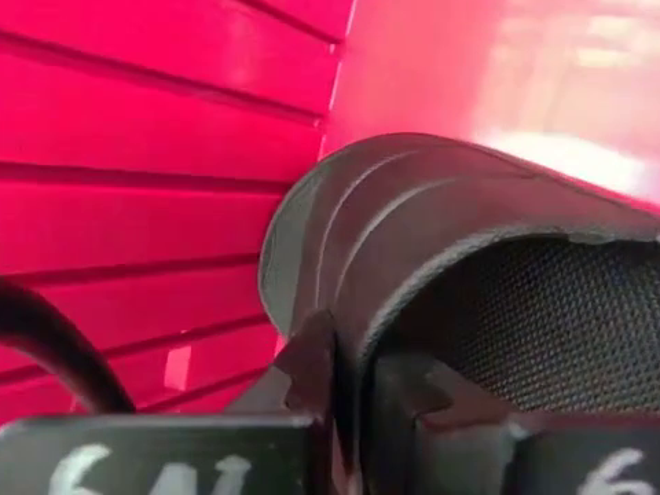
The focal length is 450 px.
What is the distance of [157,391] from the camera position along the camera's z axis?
0.545 ft

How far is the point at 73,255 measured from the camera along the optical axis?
12.7cm

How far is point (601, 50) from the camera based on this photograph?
13.6cm

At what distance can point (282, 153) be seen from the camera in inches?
6.88

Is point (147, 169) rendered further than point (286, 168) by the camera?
No

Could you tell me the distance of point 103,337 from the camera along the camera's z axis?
0.142 meters

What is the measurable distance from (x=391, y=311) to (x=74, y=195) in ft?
0.315

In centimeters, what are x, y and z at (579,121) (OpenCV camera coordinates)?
(7.6, -3.9, 14.0)

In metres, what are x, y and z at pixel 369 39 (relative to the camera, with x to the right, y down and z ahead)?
(0.016, -0.085, 0.182)

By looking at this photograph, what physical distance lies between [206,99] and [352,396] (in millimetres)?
105

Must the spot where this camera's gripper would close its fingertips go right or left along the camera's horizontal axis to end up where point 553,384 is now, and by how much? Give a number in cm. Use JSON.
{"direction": "right", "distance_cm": 6.3}

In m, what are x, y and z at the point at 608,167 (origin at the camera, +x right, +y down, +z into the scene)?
(0.083, -0.024, 0.137)

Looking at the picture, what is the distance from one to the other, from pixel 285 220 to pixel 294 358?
100 millimetres

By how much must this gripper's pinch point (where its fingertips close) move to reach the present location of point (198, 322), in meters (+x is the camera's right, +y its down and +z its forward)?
(-0.055, 0.009, 0.061)

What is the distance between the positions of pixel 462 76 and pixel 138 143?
11.3cm

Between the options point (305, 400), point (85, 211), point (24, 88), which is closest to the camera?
point (305, 400)

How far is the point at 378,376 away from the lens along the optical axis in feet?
0.246

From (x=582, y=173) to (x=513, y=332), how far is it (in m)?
0.053

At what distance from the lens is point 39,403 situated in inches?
5.23

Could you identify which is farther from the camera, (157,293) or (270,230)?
(270,230)

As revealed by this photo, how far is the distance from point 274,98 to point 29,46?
0.080m

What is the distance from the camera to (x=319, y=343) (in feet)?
0.274

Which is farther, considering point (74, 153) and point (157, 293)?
point (157, 293)

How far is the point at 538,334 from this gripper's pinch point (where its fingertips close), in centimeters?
6.6

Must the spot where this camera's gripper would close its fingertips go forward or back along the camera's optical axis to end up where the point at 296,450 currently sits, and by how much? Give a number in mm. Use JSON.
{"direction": "back", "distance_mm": 75}

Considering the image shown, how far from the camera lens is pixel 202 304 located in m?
0.169

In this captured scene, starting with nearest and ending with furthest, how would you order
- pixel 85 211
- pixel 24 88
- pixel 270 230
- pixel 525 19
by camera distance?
pixel 24 88, pixel 85 211, pixel 525 19, pixel 270 230
